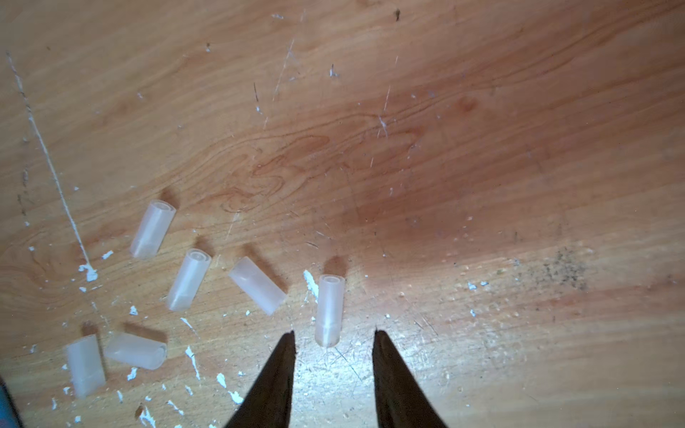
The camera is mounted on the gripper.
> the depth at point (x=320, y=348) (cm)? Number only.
15.3
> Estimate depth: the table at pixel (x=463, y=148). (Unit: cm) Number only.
13.6
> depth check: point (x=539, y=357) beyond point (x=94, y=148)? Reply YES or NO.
NO
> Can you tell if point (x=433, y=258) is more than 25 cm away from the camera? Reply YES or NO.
NO
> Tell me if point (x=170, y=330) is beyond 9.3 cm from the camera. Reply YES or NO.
YES
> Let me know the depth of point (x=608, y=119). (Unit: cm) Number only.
12.4
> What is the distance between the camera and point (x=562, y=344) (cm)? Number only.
13.1
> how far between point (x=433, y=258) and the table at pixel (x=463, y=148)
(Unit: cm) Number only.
6.2
